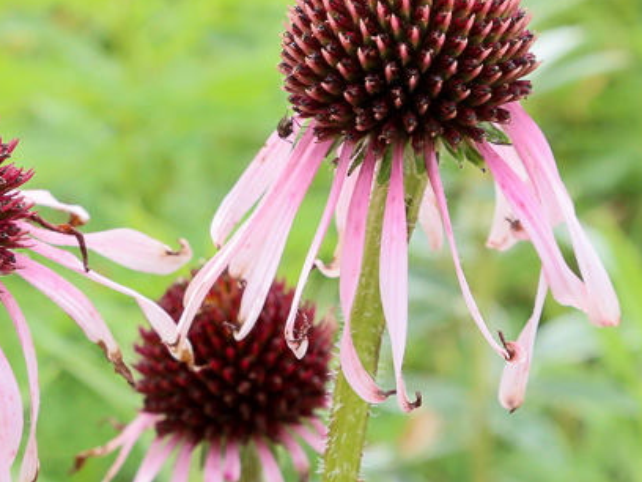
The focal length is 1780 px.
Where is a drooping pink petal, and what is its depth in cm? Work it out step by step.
Pixel: (397, 274)
Edge pixels: (394, 152), (403, 410)
Span in pixels = sqrt((403 - 394)^2 + (410 - 152)^2) = 258 px
True span: about 2.9 cm
Depth = focal length * true span / span in pixels = 1780 * 2.9 / 258 = 20.0 cm
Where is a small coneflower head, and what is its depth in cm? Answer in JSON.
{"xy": [219, 415], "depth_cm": 25.3}
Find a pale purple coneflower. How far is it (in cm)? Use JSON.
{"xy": [389, 114], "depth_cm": 21.1}
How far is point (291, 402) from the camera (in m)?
0.257
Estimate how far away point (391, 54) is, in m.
0.215
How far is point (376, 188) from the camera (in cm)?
21.2
